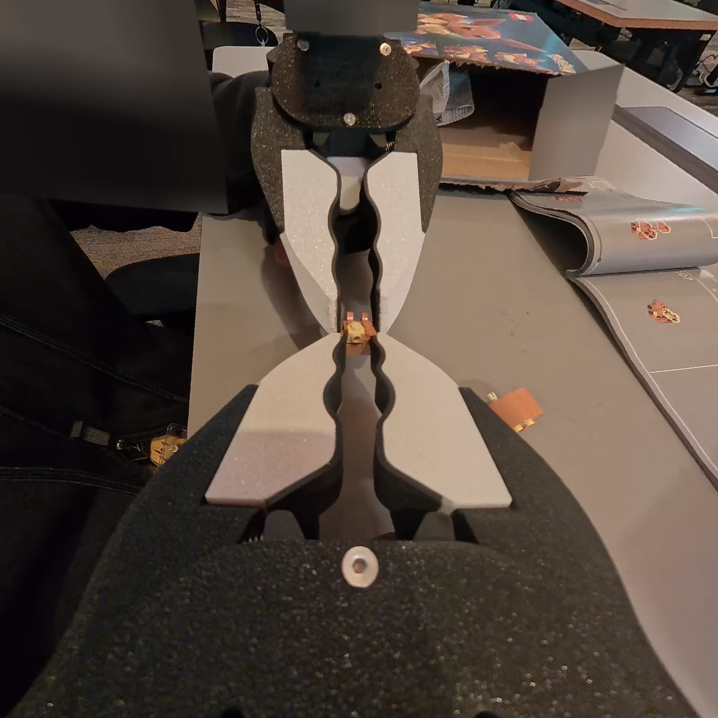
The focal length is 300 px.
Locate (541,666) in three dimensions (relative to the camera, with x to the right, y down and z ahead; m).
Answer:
(0.024, 0.041, 0.040)

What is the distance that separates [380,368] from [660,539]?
18.4 centimetres

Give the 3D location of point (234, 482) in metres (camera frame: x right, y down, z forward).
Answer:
(-0.027, 0.027, 0.066)

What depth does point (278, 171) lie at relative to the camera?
14.4 cm

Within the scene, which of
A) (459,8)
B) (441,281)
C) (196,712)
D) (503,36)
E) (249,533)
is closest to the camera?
(196,712)

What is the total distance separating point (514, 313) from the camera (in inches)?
9.27

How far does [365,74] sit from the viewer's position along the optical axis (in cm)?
14.9

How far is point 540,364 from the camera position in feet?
0.694

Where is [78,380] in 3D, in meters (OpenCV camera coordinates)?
(-0.153, 0.012, 0.165)

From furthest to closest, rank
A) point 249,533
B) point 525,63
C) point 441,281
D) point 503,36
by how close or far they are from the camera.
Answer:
point 503,36 → point 525,63 → point 441,281 → point 249,533

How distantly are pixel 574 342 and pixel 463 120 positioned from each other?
36.0 cm

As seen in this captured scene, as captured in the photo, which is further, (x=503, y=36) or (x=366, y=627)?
(x=503, y=36)

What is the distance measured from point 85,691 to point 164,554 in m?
0.018

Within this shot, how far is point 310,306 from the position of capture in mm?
149

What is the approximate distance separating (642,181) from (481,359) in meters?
0.354

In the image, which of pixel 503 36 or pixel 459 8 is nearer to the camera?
pixel 503 36

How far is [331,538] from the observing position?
0.491 ft

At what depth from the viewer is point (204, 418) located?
17.6 centimetres

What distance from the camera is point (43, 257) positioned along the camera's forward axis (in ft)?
0.591

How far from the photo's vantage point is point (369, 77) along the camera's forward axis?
149 mm

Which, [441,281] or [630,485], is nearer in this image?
[630,485]

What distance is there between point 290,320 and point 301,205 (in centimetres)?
9.0
